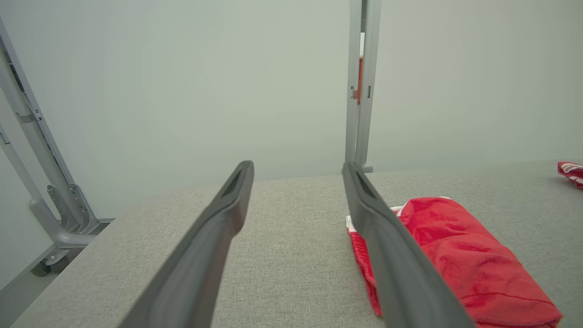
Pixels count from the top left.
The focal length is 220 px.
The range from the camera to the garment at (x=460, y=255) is 19 cm.
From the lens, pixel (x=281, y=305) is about 22 cm away.
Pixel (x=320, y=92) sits 67 cm from the camera.
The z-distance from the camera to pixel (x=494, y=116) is 71 cm.
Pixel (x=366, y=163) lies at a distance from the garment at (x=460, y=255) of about 60 cm.
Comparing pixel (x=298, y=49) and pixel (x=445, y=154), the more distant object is pixel (x=445, y=154).
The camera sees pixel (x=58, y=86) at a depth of 64 cm.
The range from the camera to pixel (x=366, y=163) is 77 cm.
